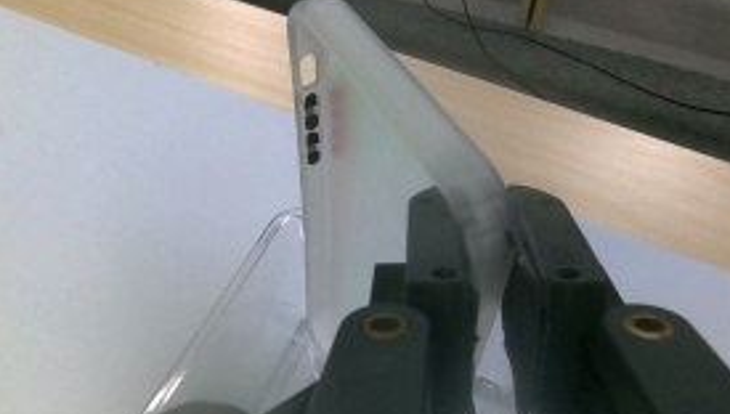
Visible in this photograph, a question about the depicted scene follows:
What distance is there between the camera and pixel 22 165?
313mm

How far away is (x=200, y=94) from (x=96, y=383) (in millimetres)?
169

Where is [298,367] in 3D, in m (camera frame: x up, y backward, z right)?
(-0.067, -0.245, -0.027)

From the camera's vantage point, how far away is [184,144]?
32.1 centimetres

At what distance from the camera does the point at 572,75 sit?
1409mm

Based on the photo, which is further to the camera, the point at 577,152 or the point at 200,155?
the point at 577,152

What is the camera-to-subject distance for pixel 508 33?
59.25 inches

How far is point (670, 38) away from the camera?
1491 mm

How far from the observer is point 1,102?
34.0 cm

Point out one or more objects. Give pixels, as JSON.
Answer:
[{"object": "frosted phone case", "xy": [386, 165]}]

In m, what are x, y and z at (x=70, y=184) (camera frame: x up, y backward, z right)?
(0.011, -0.305, -0.146)

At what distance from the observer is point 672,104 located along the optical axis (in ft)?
4.426

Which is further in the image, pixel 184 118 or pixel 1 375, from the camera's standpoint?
pixel 184 118

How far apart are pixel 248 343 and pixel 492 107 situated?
0.216 metres

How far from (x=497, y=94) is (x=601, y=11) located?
4.577 feet

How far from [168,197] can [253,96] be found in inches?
4.15

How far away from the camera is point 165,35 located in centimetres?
41.3

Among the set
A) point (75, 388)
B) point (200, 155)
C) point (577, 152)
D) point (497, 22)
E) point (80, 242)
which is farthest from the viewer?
point (497, 22)
